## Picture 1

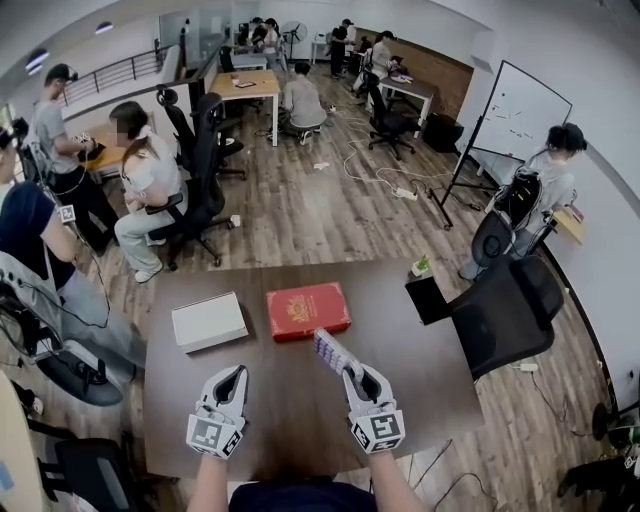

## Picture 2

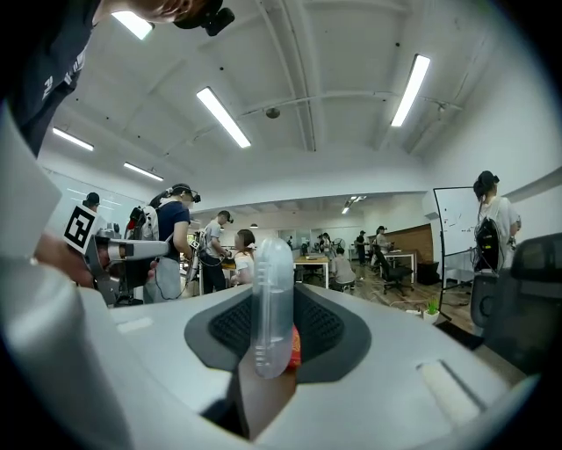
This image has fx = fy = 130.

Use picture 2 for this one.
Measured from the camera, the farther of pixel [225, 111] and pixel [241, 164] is pixel [241, 164].
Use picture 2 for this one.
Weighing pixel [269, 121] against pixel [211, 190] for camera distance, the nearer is pixel [269, 121].
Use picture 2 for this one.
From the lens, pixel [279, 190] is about 3.13 m away.
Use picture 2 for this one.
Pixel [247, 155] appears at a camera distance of 3.48 m.
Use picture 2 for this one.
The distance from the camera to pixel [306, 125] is 2.39 m.
